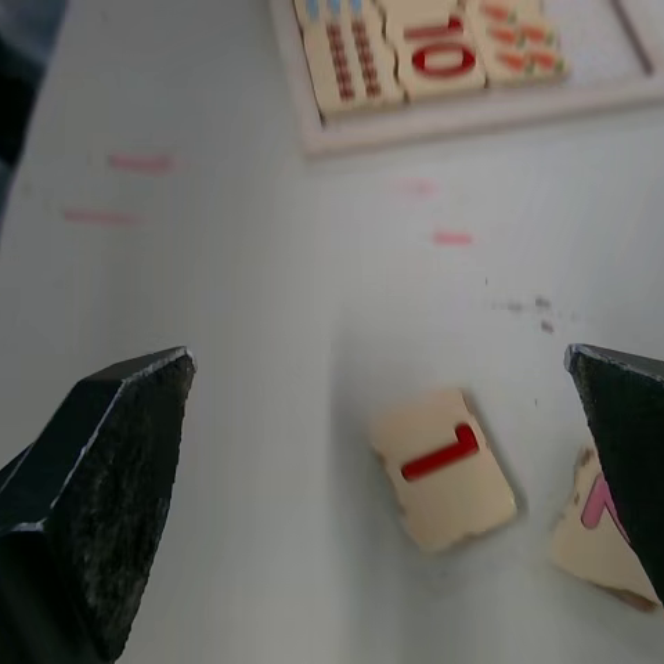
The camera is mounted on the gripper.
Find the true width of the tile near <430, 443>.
Around 27 mm, I'd say.

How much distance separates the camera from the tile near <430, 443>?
The tile near <430, 443> sits about 140 mm away.

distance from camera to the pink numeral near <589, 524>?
It's roughly 135 mm from the lens.

